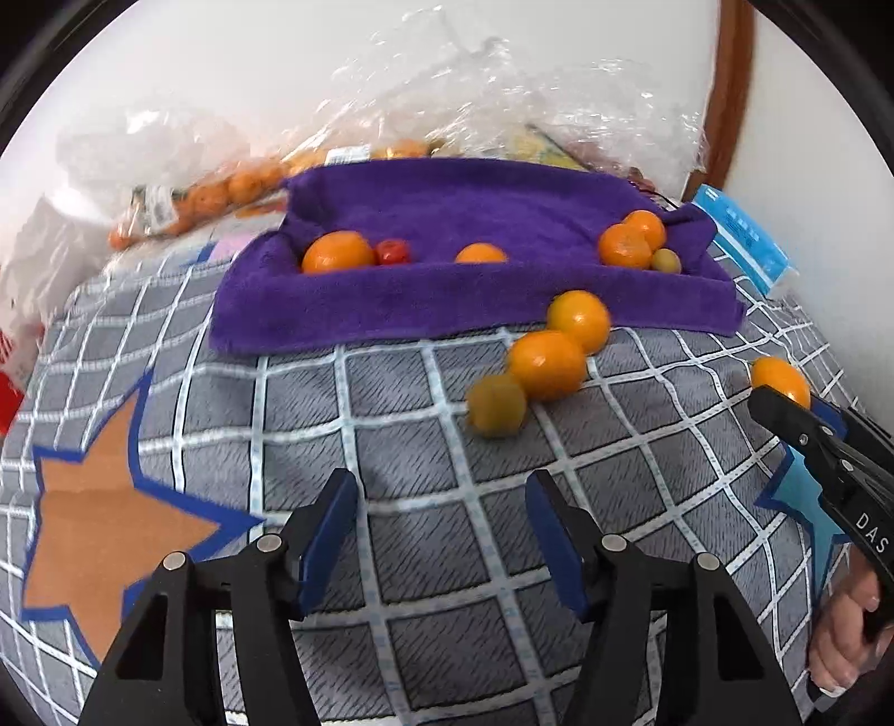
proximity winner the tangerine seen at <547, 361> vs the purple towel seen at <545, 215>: tangerine
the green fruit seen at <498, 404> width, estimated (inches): 0.9
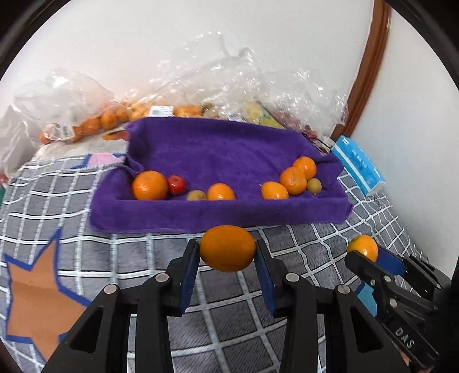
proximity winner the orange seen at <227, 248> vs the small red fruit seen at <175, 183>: orange
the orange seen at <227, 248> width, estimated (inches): 1.4
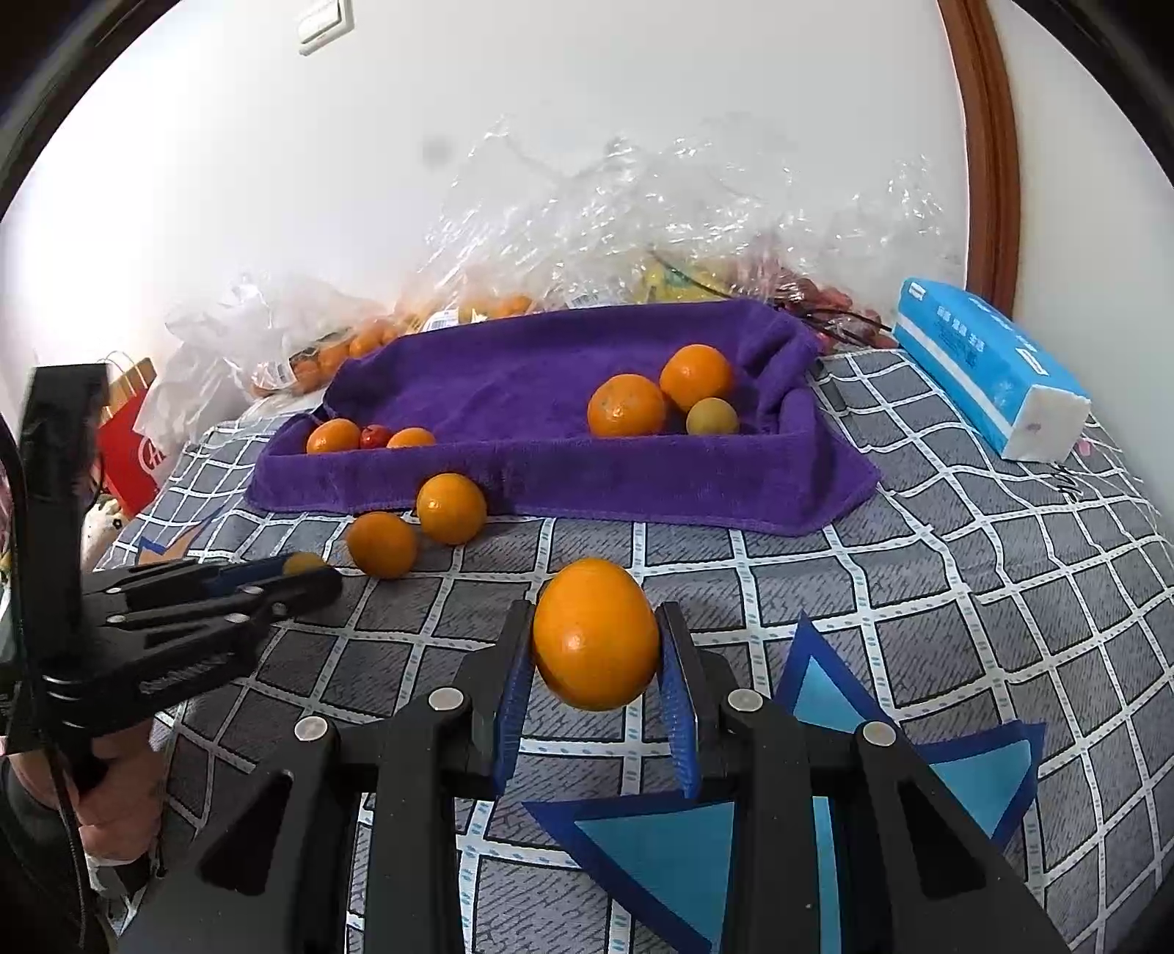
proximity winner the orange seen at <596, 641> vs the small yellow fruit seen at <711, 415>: orange
